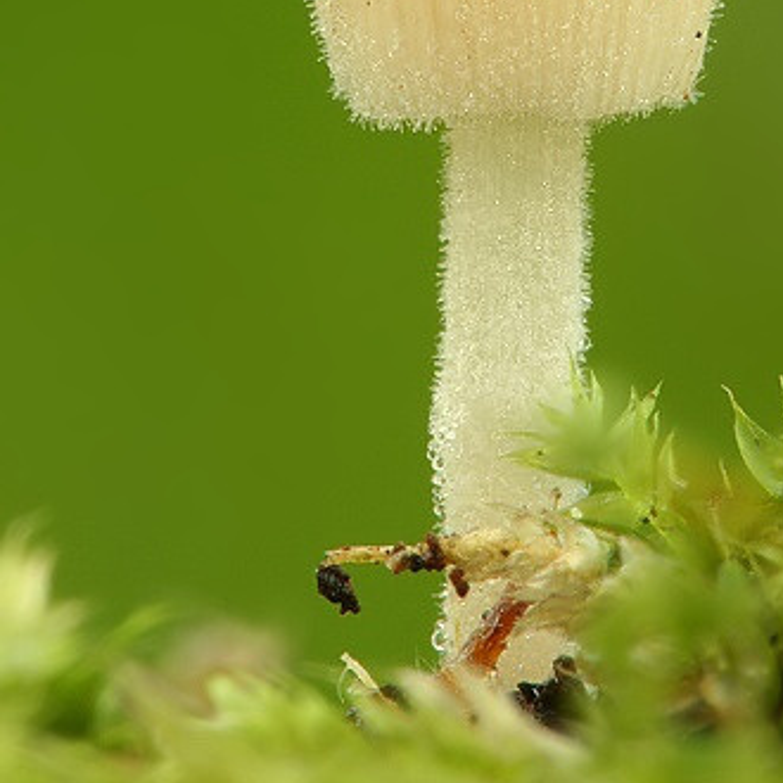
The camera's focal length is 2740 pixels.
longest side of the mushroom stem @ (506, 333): 1.3 centimetres
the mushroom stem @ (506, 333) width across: 0.3 centimetres
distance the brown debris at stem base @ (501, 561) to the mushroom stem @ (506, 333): 1.5 centimetres
